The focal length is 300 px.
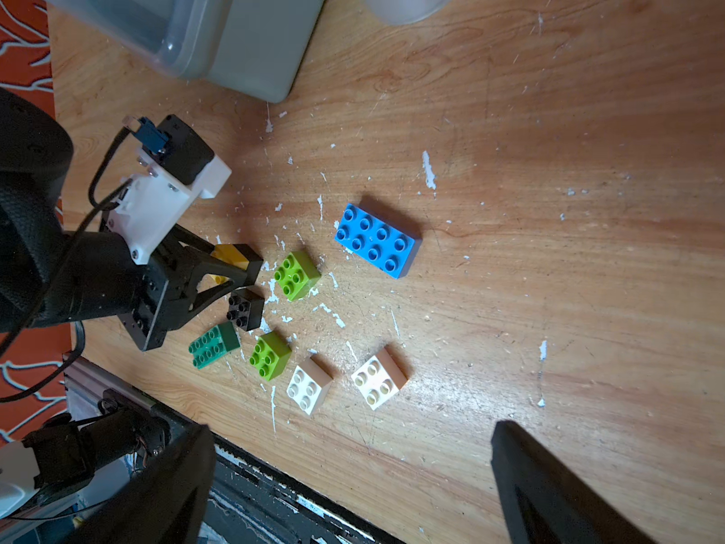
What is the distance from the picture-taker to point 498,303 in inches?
8.55

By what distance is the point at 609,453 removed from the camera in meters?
0.195

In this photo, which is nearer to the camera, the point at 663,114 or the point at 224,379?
the point at 663,114

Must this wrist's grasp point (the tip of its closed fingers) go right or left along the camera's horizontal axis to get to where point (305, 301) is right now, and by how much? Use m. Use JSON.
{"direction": "left", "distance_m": 0.054}

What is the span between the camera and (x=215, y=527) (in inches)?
16.02

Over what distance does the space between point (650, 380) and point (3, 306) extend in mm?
379

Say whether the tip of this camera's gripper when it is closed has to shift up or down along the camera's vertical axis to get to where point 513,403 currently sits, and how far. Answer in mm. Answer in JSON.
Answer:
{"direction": "down", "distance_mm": 36}

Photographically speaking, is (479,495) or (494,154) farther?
(479,495)

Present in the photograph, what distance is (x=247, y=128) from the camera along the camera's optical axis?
1.045 ft

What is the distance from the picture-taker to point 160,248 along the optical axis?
0.761 feet

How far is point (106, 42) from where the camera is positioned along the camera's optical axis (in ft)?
1.459

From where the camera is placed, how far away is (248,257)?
315 mm

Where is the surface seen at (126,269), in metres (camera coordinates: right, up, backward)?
(-0.174, 0.002, -0.218)

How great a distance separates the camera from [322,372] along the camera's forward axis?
294mm

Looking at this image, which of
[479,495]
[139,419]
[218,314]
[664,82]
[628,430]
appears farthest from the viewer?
[139,419]

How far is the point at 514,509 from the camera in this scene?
90mm

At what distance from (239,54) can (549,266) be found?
0.255 metres

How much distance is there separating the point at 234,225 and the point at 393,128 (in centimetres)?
20.6

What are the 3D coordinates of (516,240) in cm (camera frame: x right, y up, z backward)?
(10.3, 2.0, -20.8)

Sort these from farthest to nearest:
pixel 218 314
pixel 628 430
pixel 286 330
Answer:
pixel 218 314 > pixel 286 330 > pixel 628 430

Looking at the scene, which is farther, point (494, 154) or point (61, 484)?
point (61, 484)

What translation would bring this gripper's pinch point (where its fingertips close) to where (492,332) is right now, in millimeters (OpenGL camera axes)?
(95, 9, -124)

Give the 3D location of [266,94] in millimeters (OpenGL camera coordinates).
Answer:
(-86, 146, -264)

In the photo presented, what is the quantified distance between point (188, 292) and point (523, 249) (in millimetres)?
251

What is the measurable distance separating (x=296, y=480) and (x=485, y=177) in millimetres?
337

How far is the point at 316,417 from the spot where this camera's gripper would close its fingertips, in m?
0.233

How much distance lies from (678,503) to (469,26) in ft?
0.985
